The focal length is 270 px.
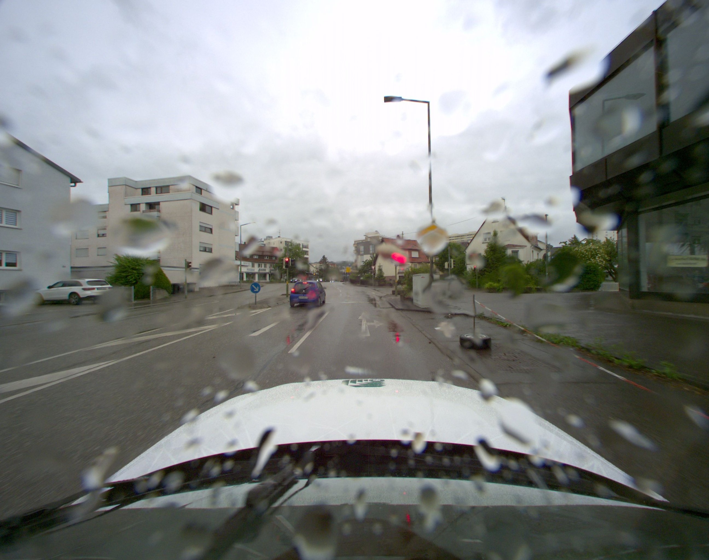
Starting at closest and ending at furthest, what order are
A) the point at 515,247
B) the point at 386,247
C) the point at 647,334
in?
the point at 647,334 → the point at 515,247 → the point at 386,247

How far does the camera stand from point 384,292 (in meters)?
26.4

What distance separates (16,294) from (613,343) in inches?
1139

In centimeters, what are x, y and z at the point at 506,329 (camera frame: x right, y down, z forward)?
(393, 135, 706)

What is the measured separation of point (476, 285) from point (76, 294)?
3821 centimetres

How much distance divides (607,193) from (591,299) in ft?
15.9

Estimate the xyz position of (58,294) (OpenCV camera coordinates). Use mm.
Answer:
(-19065, 1005, 16830)

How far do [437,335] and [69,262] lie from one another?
26804 millimetres

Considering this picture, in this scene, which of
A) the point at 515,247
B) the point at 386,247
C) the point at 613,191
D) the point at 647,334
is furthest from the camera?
the point at 386,247

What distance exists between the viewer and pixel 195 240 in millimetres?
35827

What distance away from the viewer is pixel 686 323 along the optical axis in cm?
596

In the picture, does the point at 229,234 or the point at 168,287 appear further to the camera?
the point at 229,234

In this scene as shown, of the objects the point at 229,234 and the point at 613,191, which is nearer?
the point at 613,191

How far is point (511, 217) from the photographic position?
40079 millimetres

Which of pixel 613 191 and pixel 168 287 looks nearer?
pixel 613 191

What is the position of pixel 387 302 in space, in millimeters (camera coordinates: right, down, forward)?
(1732, 1456, 16653)

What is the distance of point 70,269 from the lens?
19.5 metres

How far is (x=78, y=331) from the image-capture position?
8.05 meters

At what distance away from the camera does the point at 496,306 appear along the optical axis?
36.2 ft

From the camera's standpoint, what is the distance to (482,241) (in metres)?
37.7

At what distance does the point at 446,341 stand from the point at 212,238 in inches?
1612

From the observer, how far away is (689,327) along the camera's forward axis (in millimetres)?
5636

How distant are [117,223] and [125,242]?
119 inches
